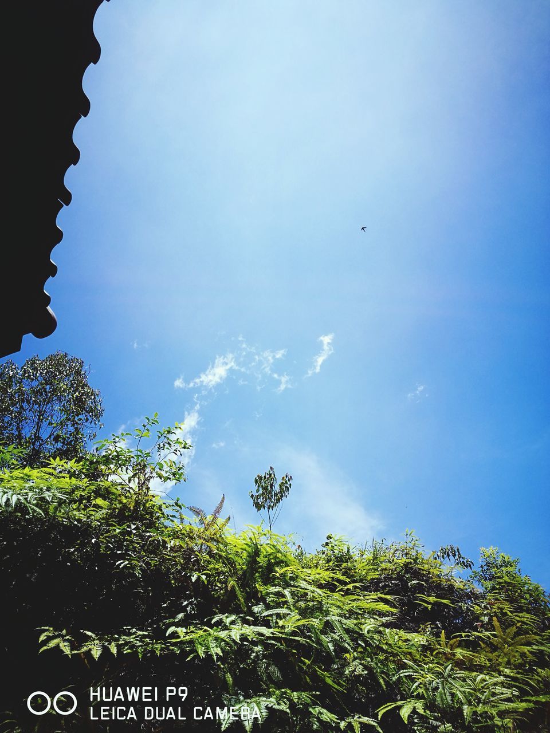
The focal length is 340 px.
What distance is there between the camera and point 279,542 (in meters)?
2.19

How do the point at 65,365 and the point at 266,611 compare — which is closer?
the point at 266,611

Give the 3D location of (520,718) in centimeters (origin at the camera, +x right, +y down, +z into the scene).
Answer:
(114, 163, 156)

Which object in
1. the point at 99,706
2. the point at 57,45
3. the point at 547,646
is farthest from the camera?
the point at 547,646

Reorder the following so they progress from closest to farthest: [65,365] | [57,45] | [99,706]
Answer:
[99,706], [57,45], [65,365]

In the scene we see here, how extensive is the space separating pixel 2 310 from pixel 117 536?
1.63 meters

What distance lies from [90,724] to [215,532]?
1.05m

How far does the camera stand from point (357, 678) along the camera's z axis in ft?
5.70

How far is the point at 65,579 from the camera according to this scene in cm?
197

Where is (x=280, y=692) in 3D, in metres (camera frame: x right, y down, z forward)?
(0.02, 1.39, 1.43)

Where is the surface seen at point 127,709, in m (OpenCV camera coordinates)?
(-0.66, 1.52, 1.49)

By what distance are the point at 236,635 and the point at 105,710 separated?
0.63 metres

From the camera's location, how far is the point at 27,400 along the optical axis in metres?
19.5

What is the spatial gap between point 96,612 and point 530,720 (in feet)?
7.53

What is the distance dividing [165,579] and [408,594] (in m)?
2.67

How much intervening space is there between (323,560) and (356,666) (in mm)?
1432

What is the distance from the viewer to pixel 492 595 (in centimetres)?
360

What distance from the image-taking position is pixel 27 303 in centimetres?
213

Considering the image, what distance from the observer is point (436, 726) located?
1.53 metres

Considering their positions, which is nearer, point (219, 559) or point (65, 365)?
point (219, 559)

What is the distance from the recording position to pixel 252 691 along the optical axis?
4.97 ft

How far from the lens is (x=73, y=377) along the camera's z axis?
20078mm
